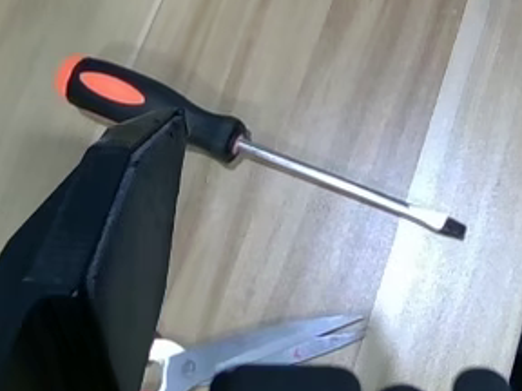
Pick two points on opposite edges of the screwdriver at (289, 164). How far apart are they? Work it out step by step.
Actual size ≈ 17.9 cm
Edges: (60, 72), (464, 234)
Apparent size = √((464 − 60)² + (234 − 72)²) = 435 px
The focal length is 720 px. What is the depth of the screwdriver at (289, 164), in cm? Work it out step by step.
Depth = focal length × actual size / apparent size = 720 × 17.9 / 435 = 29.6 cm
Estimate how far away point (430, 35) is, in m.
0.297
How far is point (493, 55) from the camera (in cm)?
28.8
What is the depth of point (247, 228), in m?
0.284
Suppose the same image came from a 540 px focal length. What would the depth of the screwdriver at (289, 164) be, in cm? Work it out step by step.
Depth = focal length × actual size / apparent size = 540 × 17.9 / 435 = 22.2 cm
